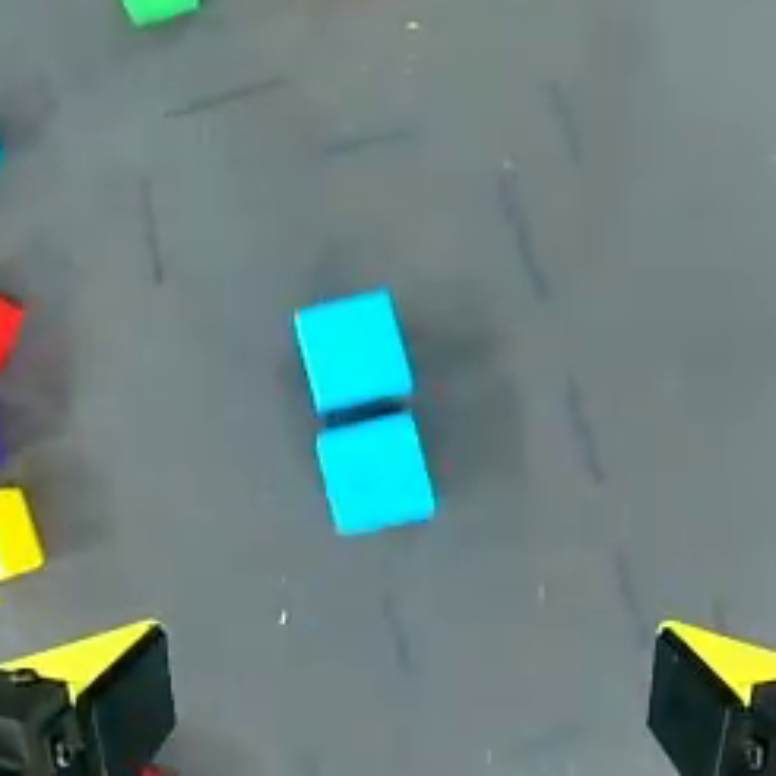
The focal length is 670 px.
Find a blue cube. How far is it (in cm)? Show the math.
Position in the image: (375, 470)
Edges: (361, 421), (388, 525)
Size in the image = √((388 - 361)² + (525 - 421)²) = 107 px
True size ≈ 3.2 cm
Depth = focal length × true size / size in the image = 670 × 3.2 / 107 = 20.0 cm
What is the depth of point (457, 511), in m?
0.23
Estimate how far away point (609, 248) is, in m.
0.24
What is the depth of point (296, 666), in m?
0.22
